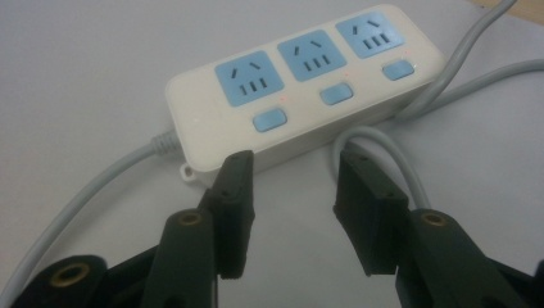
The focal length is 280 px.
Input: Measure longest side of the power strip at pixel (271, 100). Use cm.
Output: Around 16.3 centimeters.
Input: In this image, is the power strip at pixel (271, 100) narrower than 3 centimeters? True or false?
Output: False.
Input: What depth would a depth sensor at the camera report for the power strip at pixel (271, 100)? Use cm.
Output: Around 16.1 centimeters.
